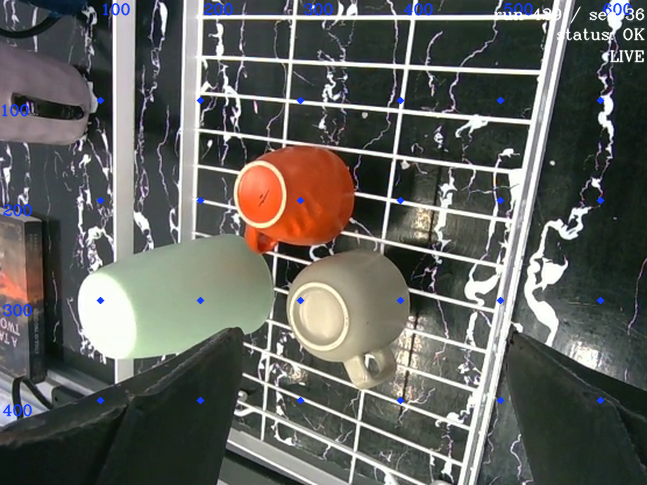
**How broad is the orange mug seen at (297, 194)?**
The span of the orange mug seen at (297, 194) from edge to edge is 7.2 centimetres.

